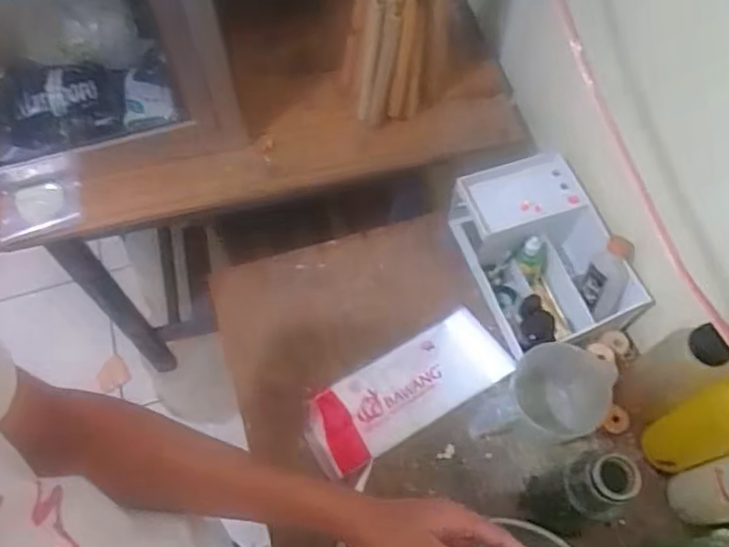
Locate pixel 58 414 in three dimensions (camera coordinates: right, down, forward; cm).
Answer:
(-22.2, 10.3, 44.9)

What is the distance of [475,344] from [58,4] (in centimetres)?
63.0

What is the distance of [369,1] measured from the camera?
731 mm

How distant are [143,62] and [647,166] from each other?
28.48 inches

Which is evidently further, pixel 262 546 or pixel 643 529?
pixel 262 546

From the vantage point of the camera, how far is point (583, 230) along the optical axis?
819 mm

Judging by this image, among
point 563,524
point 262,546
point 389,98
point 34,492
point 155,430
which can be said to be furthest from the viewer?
point 262,546

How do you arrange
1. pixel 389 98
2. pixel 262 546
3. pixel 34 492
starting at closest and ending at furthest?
pixel 34 492
pixel 389 98
pixel 262 546

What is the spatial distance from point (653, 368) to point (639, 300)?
80 millimetres

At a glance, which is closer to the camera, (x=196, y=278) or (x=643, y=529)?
(x=643, y=529)

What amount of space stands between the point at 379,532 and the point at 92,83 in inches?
23.25

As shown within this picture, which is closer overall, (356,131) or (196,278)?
(356,131)

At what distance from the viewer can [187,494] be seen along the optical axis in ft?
1.59

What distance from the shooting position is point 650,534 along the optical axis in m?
0.71

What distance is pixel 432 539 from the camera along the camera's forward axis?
501 mm

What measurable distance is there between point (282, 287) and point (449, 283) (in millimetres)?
222

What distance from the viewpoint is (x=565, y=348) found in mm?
704

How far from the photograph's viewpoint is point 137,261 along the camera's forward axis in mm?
1373

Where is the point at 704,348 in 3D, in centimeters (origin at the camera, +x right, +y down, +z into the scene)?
(33.6, 7.4, 62.3)

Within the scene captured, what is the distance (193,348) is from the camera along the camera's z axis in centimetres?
146.8

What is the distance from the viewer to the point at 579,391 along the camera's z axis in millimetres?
726

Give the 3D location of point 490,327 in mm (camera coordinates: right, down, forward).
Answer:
(162, 69, 806)

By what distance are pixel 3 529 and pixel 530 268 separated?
663 mm
